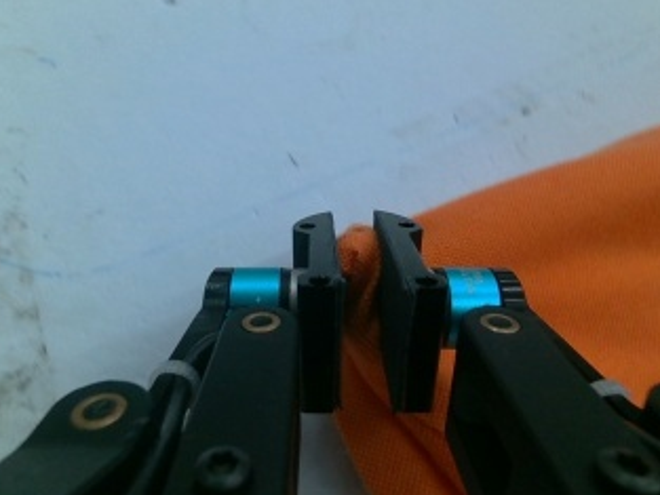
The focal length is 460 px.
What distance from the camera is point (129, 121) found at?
0.146m

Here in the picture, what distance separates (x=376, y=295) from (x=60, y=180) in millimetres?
98

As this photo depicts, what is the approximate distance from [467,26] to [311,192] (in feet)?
0.402

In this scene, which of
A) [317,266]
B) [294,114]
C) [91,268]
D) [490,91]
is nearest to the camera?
[317,266]

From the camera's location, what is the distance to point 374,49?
18.5cm

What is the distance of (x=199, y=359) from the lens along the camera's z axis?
7.4 centimetres

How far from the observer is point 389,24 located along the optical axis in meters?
0.196

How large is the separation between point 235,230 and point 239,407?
0.079 m

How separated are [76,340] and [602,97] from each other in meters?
0.205

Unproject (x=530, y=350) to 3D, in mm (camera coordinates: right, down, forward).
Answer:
(29, 15, 67)

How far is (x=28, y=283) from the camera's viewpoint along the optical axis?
0.112m

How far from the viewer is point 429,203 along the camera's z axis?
14.4 cm

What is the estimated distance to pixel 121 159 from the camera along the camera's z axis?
0.137 metres

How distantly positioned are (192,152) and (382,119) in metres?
0.067

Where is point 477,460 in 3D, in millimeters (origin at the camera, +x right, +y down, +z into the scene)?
(23, 33, 71)

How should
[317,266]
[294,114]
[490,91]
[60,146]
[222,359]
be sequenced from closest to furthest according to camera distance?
[222,359], [317,266], [60,146], [294,114], [490,91]

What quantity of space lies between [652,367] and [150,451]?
0.360 ft

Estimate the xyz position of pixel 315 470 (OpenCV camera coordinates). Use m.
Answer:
(-0.003, 0.047, 0.096)

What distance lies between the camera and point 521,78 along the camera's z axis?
0.614 feet

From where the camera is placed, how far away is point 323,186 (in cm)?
14.2

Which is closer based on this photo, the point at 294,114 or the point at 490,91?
the point at 294,114

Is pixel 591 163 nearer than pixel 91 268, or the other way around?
pixel 91 268

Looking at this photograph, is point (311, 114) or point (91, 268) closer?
point (91, 268)
